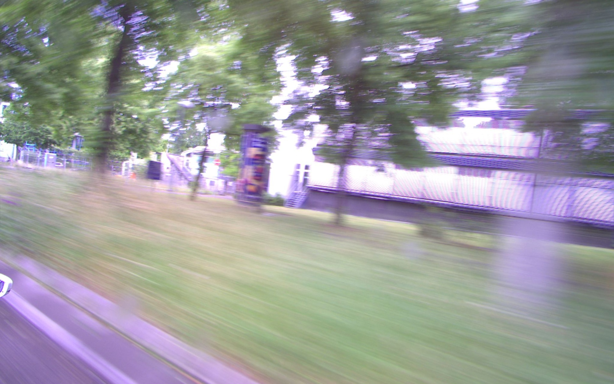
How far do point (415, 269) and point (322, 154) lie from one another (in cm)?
1123

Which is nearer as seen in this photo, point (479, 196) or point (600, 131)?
point (600, 131)

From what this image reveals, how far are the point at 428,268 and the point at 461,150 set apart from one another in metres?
21.8

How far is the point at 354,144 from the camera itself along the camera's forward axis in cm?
1541

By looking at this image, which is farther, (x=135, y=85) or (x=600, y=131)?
(x=135, y=85)

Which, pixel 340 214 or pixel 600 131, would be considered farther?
pixel 340 214

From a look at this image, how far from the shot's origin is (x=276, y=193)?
29804mm

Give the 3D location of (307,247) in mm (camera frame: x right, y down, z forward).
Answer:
(-15, 771, 5420)

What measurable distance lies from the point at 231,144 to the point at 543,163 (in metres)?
16.8

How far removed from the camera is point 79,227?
3.72 metres

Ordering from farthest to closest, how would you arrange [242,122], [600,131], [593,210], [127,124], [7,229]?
1. [127,124]
2. [593,210]
3. [242,122]
4. [7,229]
5. [600,131]

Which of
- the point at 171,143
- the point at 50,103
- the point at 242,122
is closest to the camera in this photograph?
the point at 50,103

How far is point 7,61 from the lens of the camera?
961 cm

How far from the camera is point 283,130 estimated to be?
47.0 ft

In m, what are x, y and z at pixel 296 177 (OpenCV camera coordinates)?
(-1.21, -2.20, 31.24)

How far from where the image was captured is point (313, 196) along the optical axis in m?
30.0

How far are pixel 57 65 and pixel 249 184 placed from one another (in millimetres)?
10286

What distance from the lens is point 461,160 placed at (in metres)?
24.0

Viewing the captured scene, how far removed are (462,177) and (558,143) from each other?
22608mm

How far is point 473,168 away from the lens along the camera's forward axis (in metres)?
23.7

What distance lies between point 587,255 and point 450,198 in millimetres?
9676

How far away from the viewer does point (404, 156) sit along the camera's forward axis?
12.7 m

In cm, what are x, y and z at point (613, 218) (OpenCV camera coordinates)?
(1952, 109, 2017)
